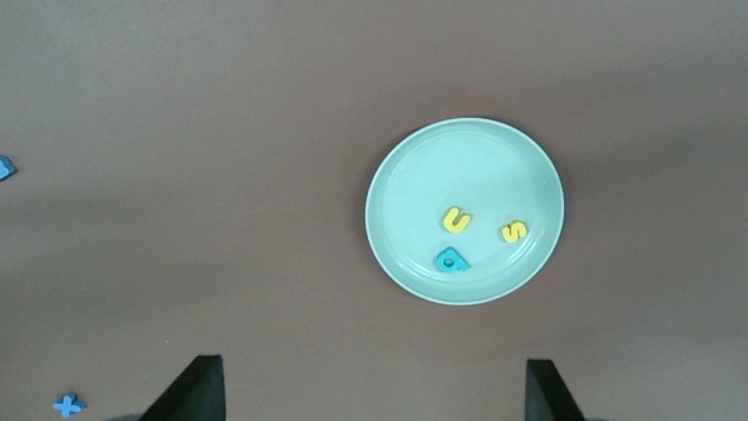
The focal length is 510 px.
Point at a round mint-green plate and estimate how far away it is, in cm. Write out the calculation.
Pixel: (479, 167)
Endpoints: (366, 211), (563, 211)
Apparent size = 563 − 366 = 197 px
Actual size ≈ 19.7 cm
Depth = focal length × actual size ÷ apparent size = 510 × 19.7 ÷ 197 = 51.0 cm
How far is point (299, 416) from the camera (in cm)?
59.9
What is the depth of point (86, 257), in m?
0.533
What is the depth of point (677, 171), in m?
0.525
